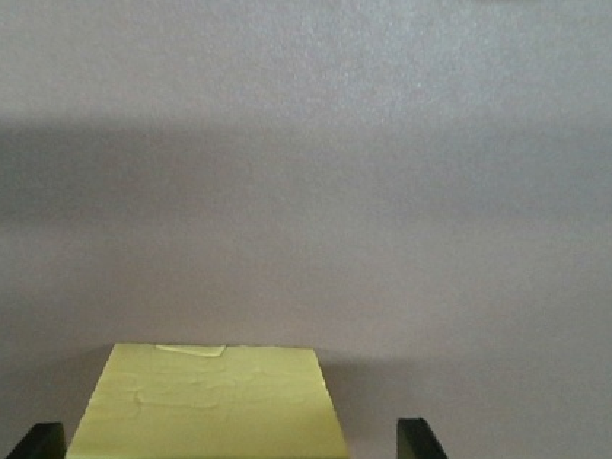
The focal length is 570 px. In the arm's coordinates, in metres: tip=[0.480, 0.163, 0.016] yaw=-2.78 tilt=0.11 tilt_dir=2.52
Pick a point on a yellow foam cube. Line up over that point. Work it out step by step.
Yellow foam cube: pixel (206, 458)
Going straight down, the gripper lands at: (233, 429)
Error right in the picture ≈ -0.006 m
Error up in the picture ≈ 0.016 m, after correcting for the viewing angle (in raw pixels, the point is below the landing spot)
Picture right, in the arm's axes = (cos(yaw), sin(yaw)) = (cos(-2.78), sin(-2.78)) = (-0.935, -0.354)
Picture up, in the arm's axes = (-sin(yaw), cos(yaw)) = (0.354, -0.935)
Move = error right × picture right + error up × picture up = -0.006 × (-0.935, -0.354) + 0.016 × (0.354, -0.935) = (0.011, -0.013) m
New position = tip + move = (0.480, 0.163) + (0.011, -0.013) = (0.491, 0.150) m
Length of the move = √(0.011² + (-0.013)²) = 0.017 m
Lined up before moving (within 0.02 m)? 0.017 < 0.02, so yes
